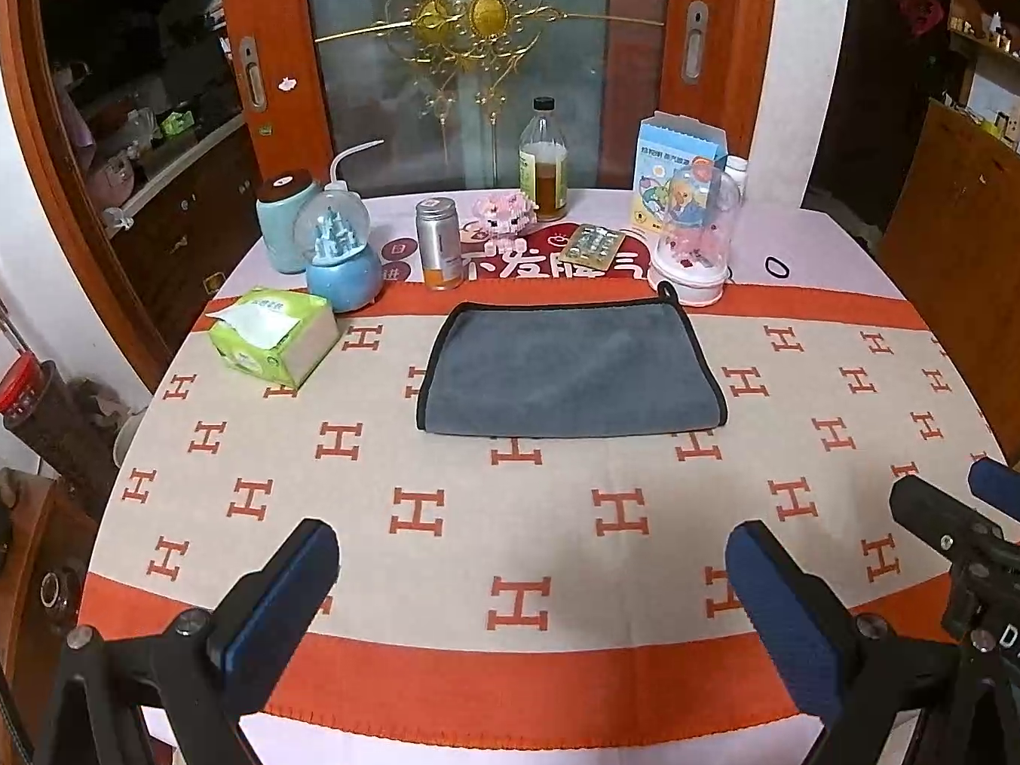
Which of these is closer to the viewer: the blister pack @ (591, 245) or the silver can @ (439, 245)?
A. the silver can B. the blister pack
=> A
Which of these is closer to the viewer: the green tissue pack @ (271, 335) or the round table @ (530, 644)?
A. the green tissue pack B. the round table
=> B
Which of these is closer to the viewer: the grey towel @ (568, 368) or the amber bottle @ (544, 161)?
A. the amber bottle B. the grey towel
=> B
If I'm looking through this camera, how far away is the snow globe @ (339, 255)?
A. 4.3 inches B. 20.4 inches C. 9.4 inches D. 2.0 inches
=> B
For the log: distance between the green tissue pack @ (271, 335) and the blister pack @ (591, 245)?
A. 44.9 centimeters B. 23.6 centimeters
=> A
